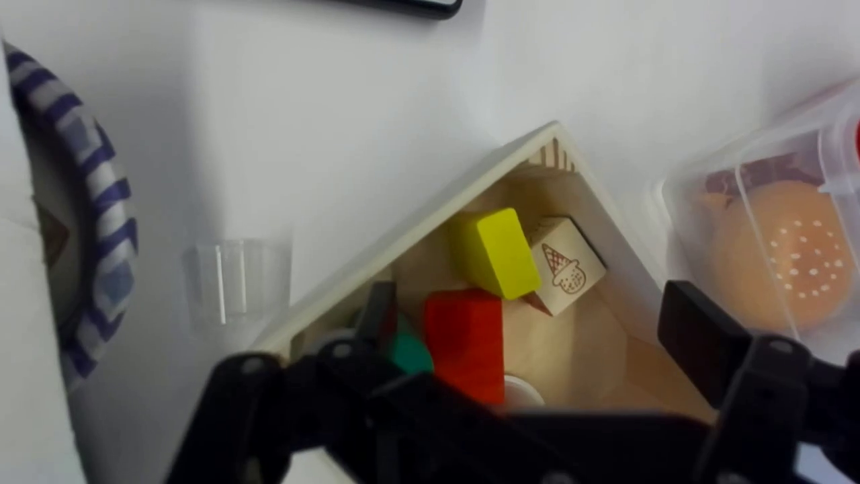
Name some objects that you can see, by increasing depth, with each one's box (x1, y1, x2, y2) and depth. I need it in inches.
1. striped fabric basket: [4, 43, 138, 391]; 6.5 in
2. yellow block: [448, 208, 541, 300]; 6.8 in
3. red block: [424, 289, 505, 405]; 7.8 in
4. clear plastic piece: [183, 239, 290, 331]; 7.8 in
5. white ice cream block: [526, 216, 606, 317]; 8.1 in
6. clear plastic container: [663, 81, 860, 362]; 8.6 in
7. toy burger bun: [710, 181, 855, 331]; 8.6 in
8. white round object: [504, 375, 545, 411]; 9.2 in
9. wooden box: [255, 122, 714, 420]; 9.5 in

